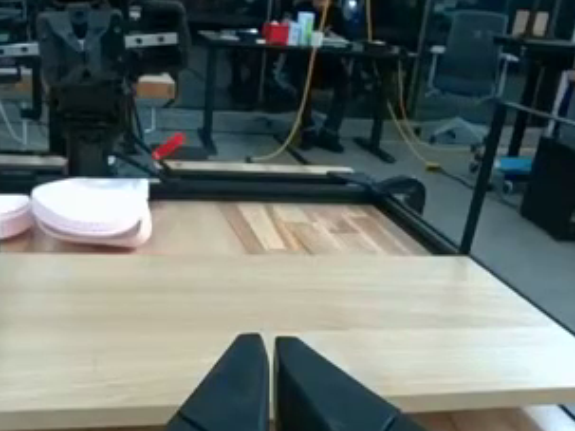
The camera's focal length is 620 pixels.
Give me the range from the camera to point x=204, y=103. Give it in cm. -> It's 470.1cm away.
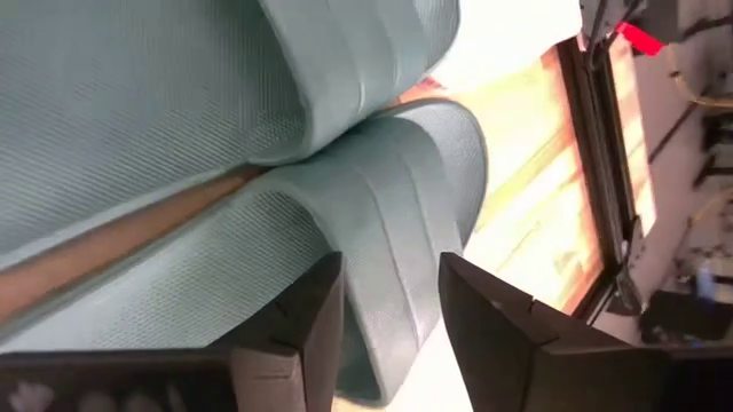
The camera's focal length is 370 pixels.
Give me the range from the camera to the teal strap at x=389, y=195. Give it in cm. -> It's 13.6cm away.
